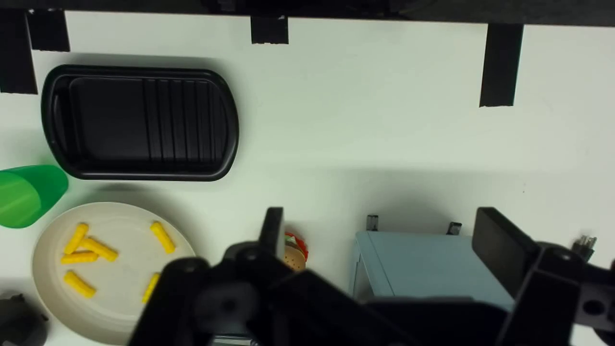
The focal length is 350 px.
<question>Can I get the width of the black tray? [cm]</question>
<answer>15.2 cm.</answer>
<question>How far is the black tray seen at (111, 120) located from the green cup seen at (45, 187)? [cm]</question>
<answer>11.9 cm.</answer>
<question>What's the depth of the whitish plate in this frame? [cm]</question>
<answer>56.6 cm.</answer>
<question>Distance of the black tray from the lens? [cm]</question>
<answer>49.5 cm.</answer>
